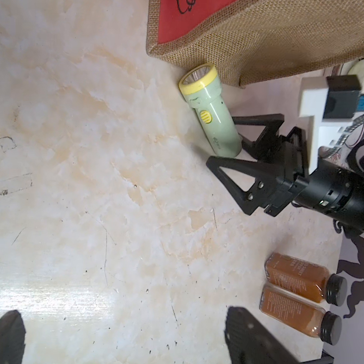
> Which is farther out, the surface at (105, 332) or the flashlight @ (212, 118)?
flashlight @ (212, 118)
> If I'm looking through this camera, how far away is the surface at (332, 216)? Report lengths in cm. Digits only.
36.5
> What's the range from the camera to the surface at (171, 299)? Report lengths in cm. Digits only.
35.2
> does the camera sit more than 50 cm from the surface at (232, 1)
No
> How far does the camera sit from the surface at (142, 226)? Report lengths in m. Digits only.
0.308
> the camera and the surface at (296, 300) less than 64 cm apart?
Yes
